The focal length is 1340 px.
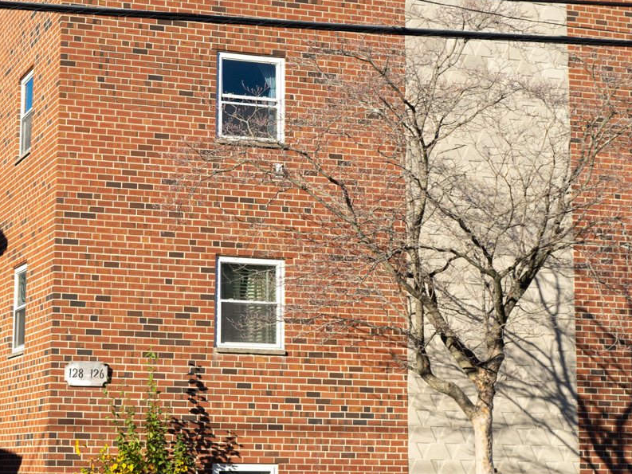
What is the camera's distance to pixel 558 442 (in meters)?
19.3

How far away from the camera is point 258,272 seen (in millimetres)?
18291

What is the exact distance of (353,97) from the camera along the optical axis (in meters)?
16.6

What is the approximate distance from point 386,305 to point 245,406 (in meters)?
2.48

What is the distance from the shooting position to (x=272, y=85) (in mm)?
18764

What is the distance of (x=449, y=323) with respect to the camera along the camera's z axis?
18.3 metres

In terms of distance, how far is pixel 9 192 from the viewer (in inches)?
791

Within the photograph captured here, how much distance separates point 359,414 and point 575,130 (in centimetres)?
525

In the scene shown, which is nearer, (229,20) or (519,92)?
(229,20)

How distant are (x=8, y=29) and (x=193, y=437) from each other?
7.78 metres

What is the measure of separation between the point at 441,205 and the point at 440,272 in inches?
59.4

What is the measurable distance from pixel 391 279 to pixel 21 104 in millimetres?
6375

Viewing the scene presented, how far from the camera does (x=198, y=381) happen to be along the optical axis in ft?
57.5

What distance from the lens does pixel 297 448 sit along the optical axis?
17877 millimetres

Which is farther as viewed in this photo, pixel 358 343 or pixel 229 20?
pixel 358 343

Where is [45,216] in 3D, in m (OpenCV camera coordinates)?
(-3.61, -0.27, 17.67)

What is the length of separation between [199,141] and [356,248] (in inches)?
112

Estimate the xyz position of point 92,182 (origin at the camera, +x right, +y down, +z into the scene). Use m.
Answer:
(-2.96, -0.71, 17.49)

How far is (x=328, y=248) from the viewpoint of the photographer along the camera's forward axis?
1740 cm

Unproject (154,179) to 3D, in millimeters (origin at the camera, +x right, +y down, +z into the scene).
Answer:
(-2173, -769, 17855)
